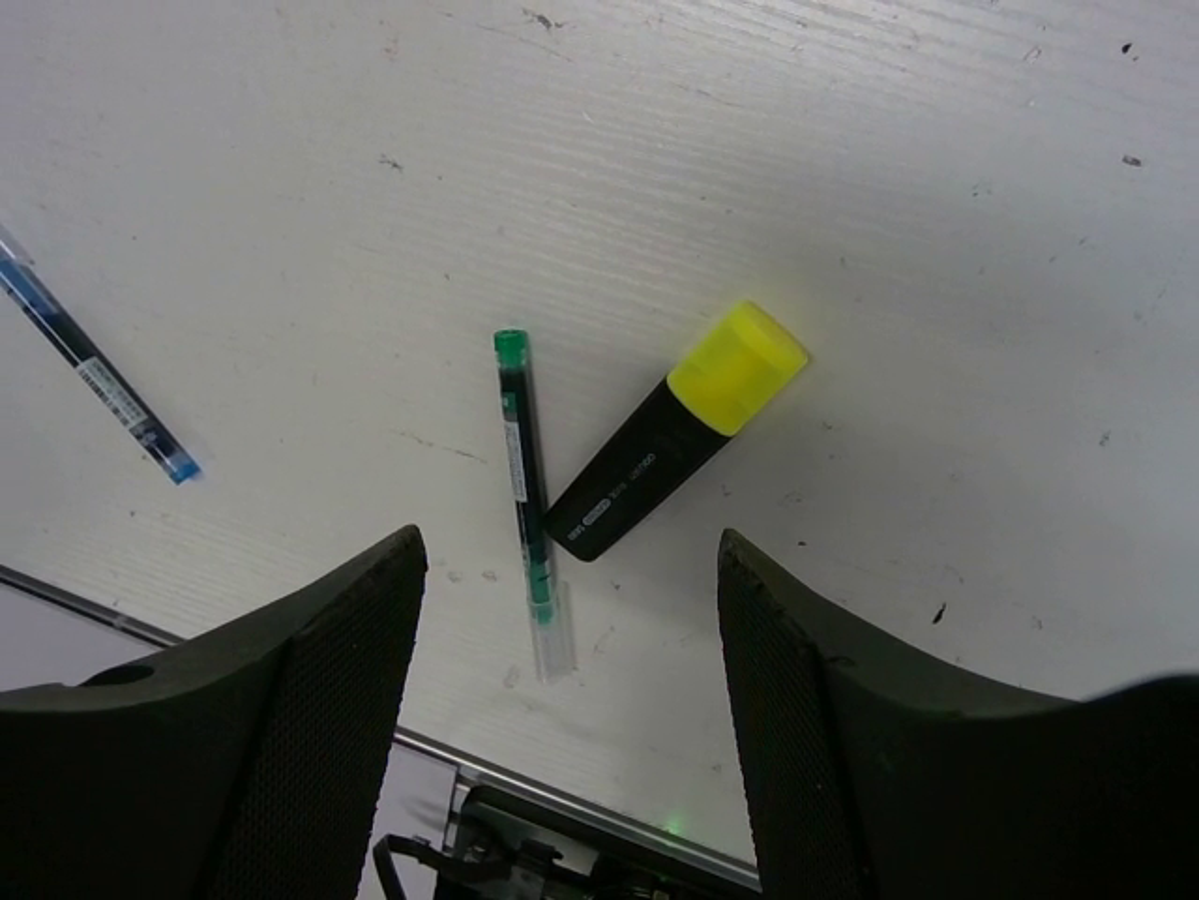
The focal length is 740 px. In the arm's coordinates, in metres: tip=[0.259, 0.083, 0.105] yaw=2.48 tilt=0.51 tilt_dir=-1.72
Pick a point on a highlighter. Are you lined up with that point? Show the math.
Highlighter: pixel (746, 357)
Going straight down, the gripper lands at: (651, 401)
Gap right in the picture ≈ 0.027 m
Gap up in the picture ≈ 0.017 m
Picture right, in the arm's axes = (cos(yaw), sin(yaw)) = (cos(2.48), sin(2.48)) = (-0.789, 0.614)
Picture up, in the arm's axes = (-sin(yaw), cos(yaw)) = (-0.614, -0.789)
Move = gap right * picture right + gap up * picture up = 0.027 * (-0.789, 0.614) + 0.017 * (-0.614, -0.789) = (-0.032, 0.003) m
New position = tip + move = (0.259, 0.083) + (-0.032, 0.003) = (0.227, 0.086) m
Length of the move = sqrt((-0.032)^2 + 0.003^2) = 0.032 m
Lined up (within 0.02 m)? 0.032 >= 0.02, so no
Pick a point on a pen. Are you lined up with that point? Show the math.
Pen: pixel (551, 642)
Going straight down, the gripper lands at: (651, 401)
Gap right in the picture ≈ -0.038 m
Gap up in the picture ≈ -0.108 m
Picture right, in the arm's axes = (cos(yaw), sin(yaw)) = (cos(2.48), sin(2.48)) = (-0.789, 0.614)
Picture up, in the arm's axes = (-sin(yaw), cos(yaw)) = (-0.614, -0.789)
Move = gap right * picture right + gap up * picture up = -0.038 * (-0.789, 0.614) + (-0.108) * (-0.614, -0.789) = (0.096, 0.062) m
New position = tip + move = (0.259, 0.083) + (0.096, 0.062) = (0.355, 0.145) m
Length of the move = sqrt(0.096^2 + 0.062^2) = 0.114 m
Lined up (within 0.02 m)? 0.114 >= 0.02, so no
